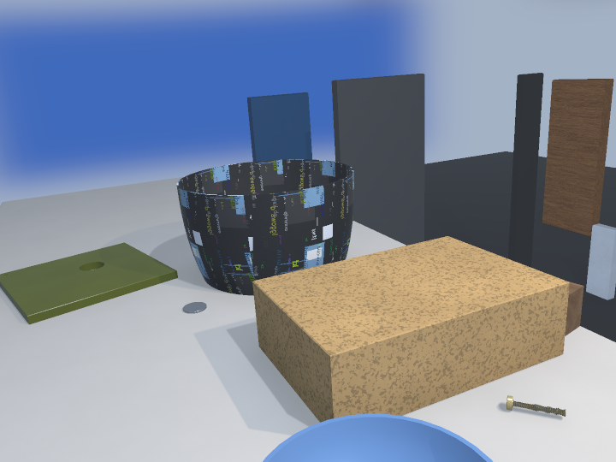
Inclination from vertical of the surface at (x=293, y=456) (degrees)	23
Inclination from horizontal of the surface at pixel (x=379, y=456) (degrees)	51
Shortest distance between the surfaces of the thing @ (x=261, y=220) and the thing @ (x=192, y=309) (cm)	3.2
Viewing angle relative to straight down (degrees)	73
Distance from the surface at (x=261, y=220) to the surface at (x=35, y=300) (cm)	26.6
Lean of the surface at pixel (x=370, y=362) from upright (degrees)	0
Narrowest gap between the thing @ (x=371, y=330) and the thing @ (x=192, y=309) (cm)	10.4
